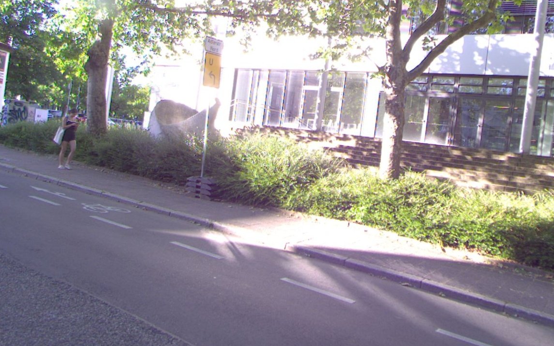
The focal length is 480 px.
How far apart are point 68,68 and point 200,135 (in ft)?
24.0

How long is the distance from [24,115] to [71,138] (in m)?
7.55

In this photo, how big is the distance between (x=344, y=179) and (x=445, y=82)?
18.2 meters

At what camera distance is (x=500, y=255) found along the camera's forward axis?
7660 millimetres

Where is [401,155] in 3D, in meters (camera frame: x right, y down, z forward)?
(2.47, -0.33, 9.34)

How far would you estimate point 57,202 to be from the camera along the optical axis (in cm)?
899

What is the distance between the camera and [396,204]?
8641mm

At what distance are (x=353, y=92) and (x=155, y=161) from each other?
22942mm

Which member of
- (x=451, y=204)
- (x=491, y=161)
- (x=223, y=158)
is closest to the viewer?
(x=451, y=204)

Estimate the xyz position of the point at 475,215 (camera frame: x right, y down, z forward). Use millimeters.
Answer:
(3414, 711, 8058)

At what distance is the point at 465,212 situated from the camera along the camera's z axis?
26.9 feet

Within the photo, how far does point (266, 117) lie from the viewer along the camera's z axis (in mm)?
27679

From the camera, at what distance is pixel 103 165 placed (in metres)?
14.2

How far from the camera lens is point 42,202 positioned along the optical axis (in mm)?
8772

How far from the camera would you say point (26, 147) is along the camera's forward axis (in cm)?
1646

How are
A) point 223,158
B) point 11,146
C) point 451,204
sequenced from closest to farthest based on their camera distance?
point 451,204 → point 223,158 → point 11,146

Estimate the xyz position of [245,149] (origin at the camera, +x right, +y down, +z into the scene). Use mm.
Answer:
(-718, -548, 11358)

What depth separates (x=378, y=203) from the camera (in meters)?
8.88

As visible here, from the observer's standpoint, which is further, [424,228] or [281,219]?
[281,219]

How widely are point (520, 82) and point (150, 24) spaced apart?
14.9 metres

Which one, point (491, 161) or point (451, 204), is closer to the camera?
point (451, 204)

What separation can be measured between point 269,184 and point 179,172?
276 centimetres

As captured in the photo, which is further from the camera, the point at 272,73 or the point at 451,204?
the point at 272,73
